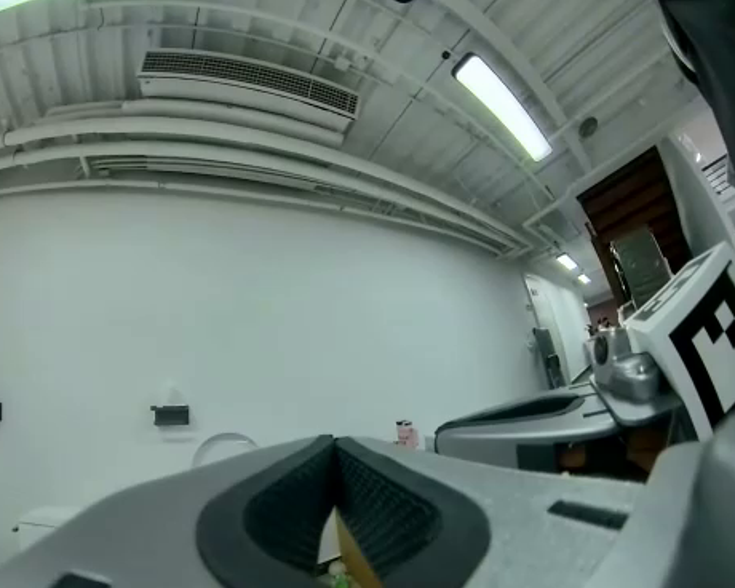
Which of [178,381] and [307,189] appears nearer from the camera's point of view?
[178,381]

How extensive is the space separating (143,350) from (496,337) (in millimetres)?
3105

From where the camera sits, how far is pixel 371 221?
86.13 inches

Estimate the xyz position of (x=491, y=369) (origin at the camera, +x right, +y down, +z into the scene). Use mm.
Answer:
(1297, 751, 2321)

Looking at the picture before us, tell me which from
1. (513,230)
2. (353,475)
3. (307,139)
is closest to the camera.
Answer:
(353,475)

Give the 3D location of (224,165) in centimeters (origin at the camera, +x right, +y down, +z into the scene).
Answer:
(-94.3, -91.7, 140.1)

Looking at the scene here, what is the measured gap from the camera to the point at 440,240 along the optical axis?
268.6cm

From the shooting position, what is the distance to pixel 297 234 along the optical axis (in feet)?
5.58

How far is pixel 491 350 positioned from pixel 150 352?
2.88 metres

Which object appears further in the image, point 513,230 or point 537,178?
point 513,230

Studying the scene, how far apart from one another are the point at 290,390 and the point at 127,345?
0.93 m

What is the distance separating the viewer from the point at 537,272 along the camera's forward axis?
166.34 inches

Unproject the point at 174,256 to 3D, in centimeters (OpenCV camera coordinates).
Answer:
(-112.4, -25.6, 116.4)

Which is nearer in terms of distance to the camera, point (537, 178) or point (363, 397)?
point (363, 397)

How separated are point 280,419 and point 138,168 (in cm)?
190.5

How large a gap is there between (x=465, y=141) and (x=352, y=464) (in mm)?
2506

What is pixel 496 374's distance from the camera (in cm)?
234.0

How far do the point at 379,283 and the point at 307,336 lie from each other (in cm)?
75.9

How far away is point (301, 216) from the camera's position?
178.1cm

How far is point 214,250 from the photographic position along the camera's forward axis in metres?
1.32

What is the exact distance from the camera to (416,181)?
1.90m

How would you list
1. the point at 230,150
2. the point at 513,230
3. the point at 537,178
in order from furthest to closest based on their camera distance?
the point at 513,230 > the point at 537,178 > the point at 230,150

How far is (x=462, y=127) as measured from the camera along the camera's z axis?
5.931ft
